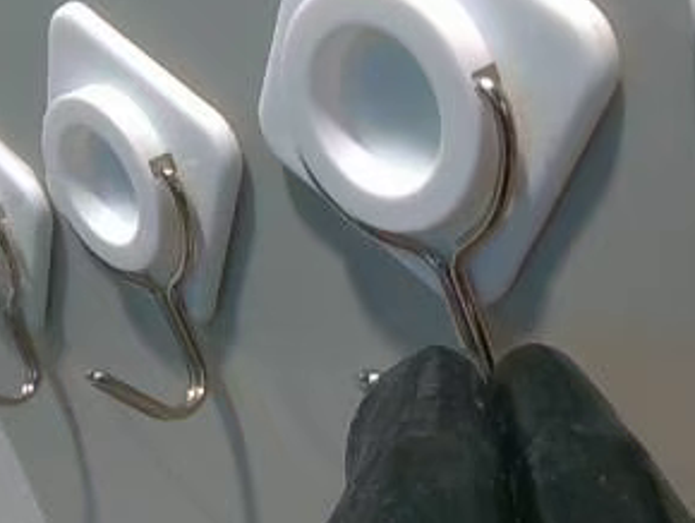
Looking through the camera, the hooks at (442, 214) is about 112 mm away.
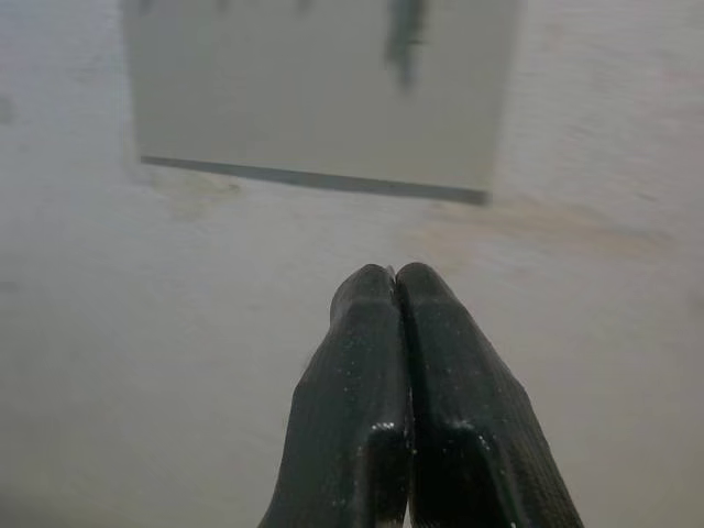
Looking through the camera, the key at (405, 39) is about 301 mm away.
